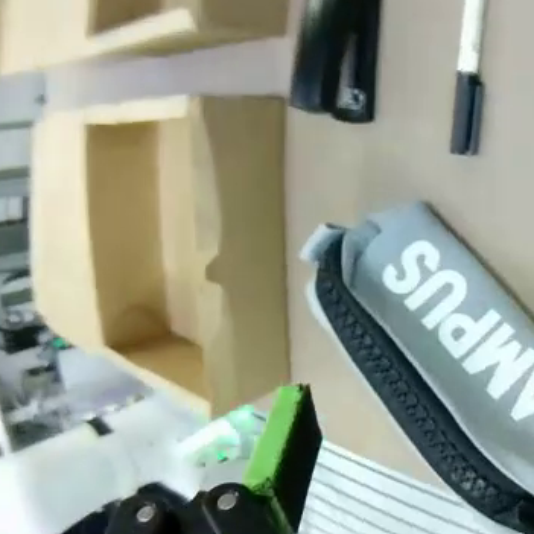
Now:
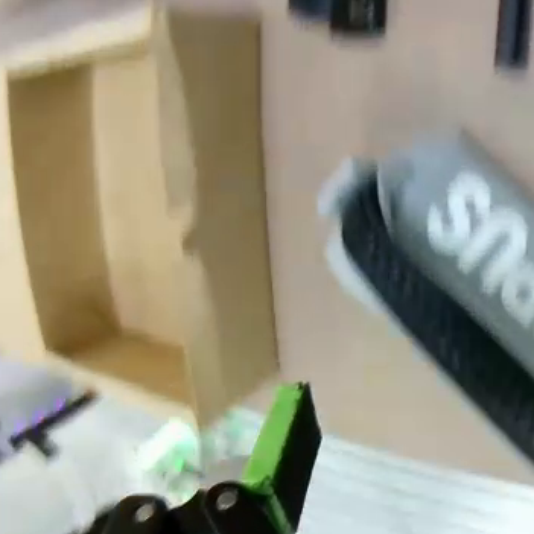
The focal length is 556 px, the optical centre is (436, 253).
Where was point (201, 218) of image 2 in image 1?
[224, 253]
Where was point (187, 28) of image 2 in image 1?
[216, 104]
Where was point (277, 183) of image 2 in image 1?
[293, 228]
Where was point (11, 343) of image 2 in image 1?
[76, 337]
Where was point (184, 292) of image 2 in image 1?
[208, 310]
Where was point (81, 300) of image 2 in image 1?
[139, 308]
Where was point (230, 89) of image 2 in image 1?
[254, 151]
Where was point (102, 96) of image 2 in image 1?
[166, 142]
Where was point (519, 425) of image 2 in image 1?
[426, 441]
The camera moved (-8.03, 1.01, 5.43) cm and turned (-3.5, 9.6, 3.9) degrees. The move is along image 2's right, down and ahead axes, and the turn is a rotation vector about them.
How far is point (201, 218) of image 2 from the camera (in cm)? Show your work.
Same point in image 1: (224, 253)
Lens distortion: too large to triangulate
Depth ≈ 28.9 cm
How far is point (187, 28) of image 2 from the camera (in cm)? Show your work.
Same point in image 1: (216, 104)
Lens distortion: too large to triangulate
Depth ≈ 25.8 cm
